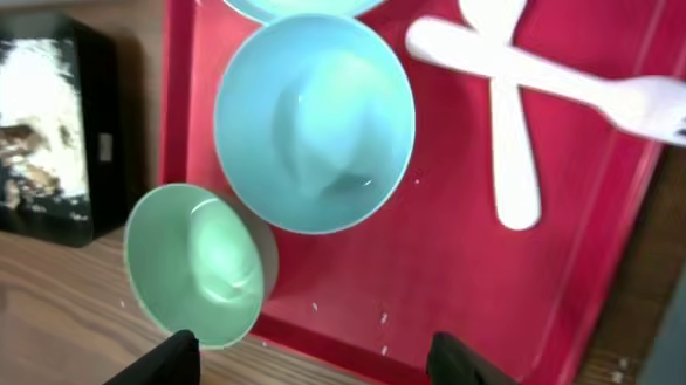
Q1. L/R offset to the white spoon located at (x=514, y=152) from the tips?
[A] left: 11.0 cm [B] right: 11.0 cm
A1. B

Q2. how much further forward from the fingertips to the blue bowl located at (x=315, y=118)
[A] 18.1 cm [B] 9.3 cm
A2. A

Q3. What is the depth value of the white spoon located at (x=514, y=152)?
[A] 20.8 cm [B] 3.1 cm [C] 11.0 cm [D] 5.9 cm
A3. A

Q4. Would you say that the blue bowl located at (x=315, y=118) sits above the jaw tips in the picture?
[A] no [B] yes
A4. B

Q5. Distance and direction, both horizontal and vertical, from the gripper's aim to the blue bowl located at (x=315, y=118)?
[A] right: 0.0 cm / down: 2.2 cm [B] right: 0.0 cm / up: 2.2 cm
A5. B

